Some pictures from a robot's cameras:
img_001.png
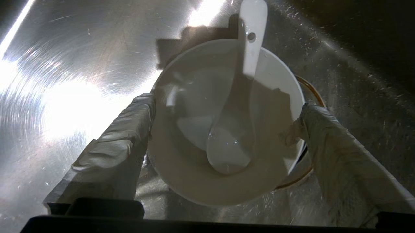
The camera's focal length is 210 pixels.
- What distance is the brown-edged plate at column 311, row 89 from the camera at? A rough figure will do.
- About 22 cm.
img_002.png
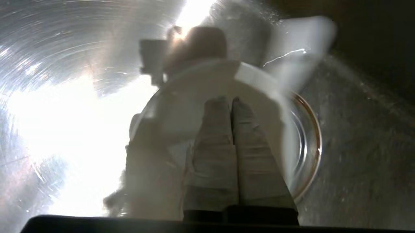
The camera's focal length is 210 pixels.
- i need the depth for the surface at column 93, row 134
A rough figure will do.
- About 19 cm.
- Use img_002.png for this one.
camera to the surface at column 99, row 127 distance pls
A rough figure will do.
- About 19 cm.
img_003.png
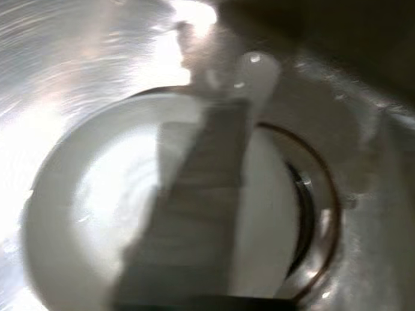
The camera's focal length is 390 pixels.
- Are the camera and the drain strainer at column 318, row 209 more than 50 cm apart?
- No.
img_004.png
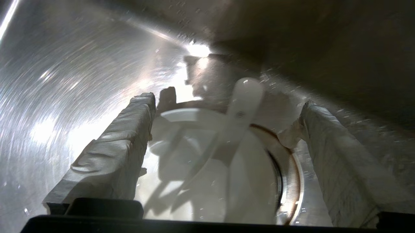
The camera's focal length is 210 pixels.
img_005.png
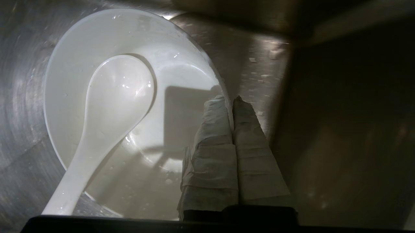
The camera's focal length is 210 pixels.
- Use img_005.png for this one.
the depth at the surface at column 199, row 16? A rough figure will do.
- About 29 cm.
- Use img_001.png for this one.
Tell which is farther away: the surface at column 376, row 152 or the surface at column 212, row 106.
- The surface at column 376, row 152.
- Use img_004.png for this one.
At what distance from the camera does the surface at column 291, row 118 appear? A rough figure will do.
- About 22 cm.
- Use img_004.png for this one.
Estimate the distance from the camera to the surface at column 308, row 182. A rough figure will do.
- About 21 cm.
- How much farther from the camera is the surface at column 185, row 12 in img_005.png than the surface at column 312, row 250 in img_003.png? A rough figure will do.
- 5 cm.
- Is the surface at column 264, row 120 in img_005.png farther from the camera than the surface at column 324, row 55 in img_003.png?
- Yes.
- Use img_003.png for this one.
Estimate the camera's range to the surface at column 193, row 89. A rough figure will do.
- About 25 cm.
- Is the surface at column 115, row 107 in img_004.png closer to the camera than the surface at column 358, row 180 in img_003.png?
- Yes.
